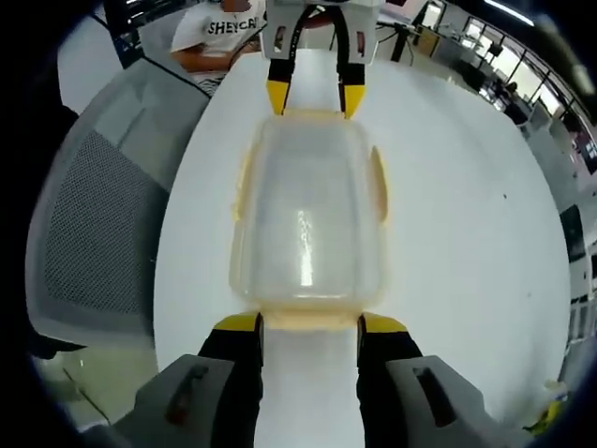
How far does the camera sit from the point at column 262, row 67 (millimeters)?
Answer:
362 mm
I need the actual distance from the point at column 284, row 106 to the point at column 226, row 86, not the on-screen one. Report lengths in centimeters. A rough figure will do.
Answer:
28 cm
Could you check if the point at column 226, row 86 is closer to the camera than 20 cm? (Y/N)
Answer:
N
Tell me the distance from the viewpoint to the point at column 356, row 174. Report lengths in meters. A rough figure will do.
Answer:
0.23 m
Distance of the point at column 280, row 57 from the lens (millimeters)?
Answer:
127 mm
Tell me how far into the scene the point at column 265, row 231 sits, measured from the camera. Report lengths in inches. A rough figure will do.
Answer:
8 in
